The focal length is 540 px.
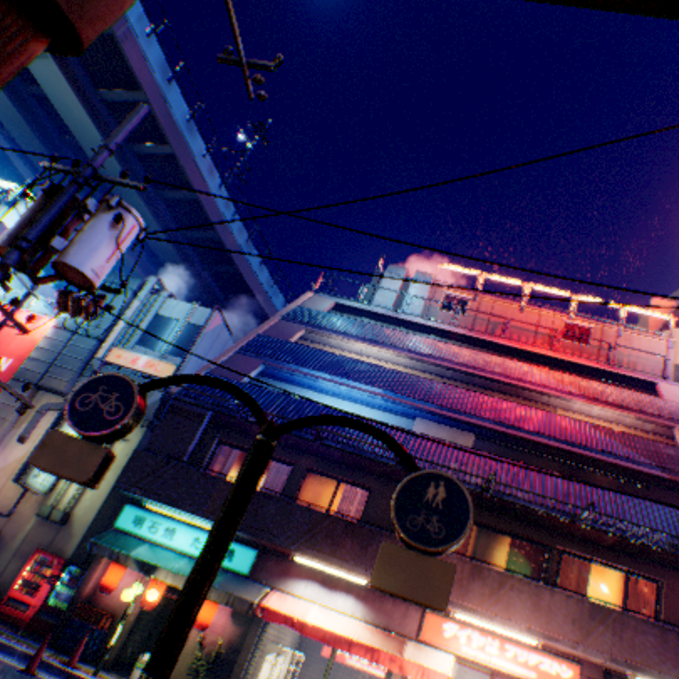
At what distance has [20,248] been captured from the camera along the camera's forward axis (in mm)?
9306

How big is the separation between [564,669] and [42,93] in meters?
38.9

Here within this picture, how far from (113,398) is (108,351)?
18.7 m

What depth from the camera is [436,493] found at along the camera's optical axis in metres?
3.58

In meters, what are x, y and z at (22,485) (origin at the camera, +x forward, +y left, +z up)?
(17.75, 10.12, -4.77)

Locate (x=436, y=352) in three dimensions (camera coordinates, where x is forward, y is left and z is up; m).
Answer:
(22.30, -4.14, -0.64)

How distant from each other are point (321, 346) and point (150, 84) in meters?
18.8

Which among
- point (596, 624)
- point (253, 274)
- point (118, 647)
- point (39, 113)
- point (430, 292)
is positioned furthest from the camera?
point (253, 274)

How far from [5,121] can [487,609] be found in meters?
38.8

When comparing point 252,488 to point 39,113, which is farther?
point 39,113

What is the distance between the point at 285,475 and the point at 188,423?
11.2 feet

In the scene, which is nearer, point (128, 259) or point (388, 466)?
point (388, 466)

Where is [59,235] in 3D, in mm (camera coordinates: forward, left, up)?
(10375, 5103, 1861)

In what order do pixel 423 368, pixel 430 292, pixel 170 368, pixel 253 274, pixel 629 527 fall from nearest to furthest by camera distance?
pixel 629 527
pixel 170 368
pixel 423 368
pixel 430 292
pixel 253 274

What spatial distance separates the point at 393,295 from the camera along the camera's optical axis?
2691 cm

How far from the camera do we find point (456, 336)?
25.3m

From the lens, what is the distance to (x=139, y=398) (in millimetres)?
4237

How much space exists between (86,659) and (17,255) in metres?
11.1

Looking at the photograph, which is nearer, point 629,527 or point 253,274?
point 629,527

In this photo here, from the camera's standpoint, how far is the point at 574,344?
81.9 feet

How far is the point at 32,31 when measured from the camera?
299 inches

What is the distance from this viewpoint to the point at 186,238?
136ft

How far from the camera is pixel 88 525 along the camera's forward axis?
18.0 m
